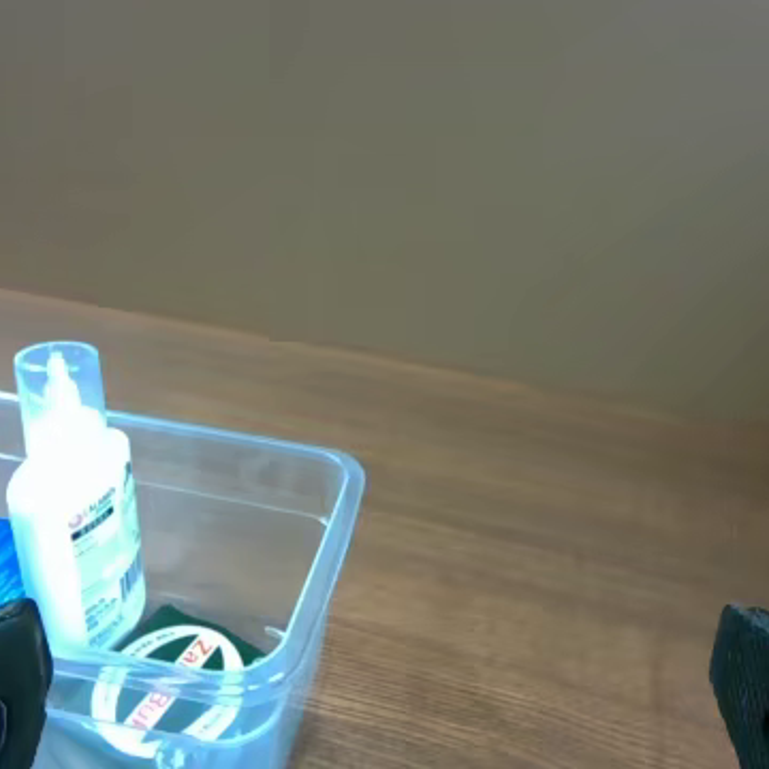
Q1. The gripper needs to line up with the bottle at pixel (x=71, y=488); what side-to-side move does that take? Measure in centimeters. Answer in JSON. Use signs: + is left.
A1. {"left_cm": 12.6}

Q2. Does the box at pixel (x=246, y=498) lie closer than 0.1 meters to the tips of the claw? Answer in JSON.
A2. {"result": false}

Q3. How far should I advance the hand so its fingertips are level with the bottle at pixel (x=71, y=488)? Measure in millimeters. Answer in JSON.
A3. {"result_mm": 151}

